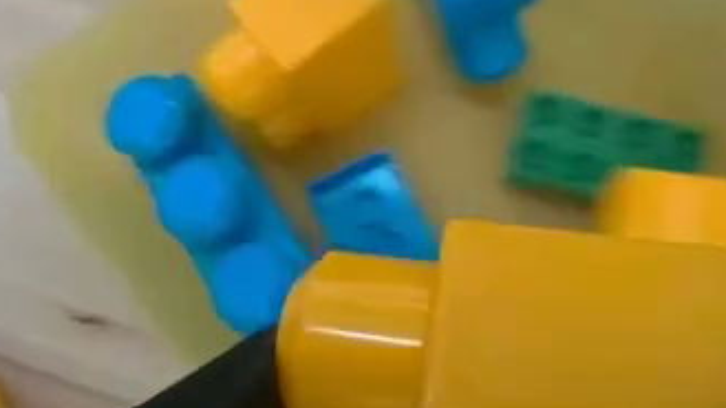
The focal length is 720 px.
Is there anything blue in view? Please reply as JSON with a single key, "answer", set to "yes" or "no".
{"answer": "yes"}
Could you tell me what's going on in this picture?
Chunky plastic toy bricks in yellow, blue and green are scattered over a dull yellowish-tan surface. A large yellow one fills the lower right, very close to the camera, with a dark object beside it at the bottom edge. A paler surface shows along the left side, and the picture is a bit blurry.
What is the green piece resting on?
the yellowish-tan surface
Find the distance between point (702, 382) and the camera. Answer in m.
0.078m
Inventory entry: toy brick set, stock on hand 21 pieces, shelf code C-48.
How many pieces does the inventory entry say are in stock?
21 pieces
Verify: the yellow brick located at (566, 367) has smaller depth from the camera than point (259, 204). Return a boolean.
true
